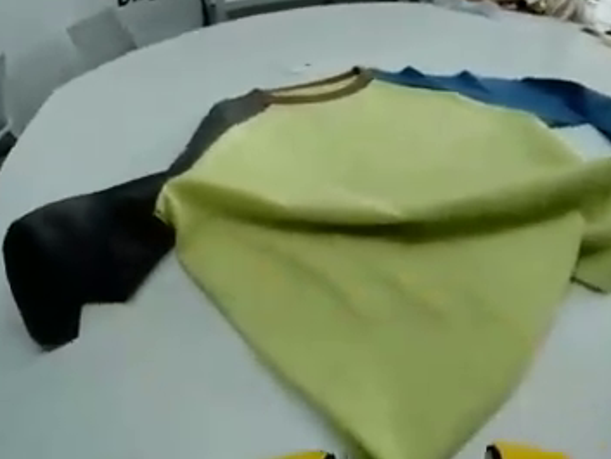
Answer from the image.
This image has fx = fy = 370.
| the point at x=390, y=252 range from camera | 0.19 m. |
| the yellow shirt at x=386, y=243 z-depth | 0.19 m. |
| camera-to-point at x=468, y=420 distance | 0.12 m. |
| depth of the point at x=395, y=444 | 0.12 m. |
| camera distance the point at x=428, y=30 minus the point at x=438, y=321 | 0.49 m. |
| how much farther the point at x=445, y=148 is than the point at x=469, y=272 | 0.09 m. |
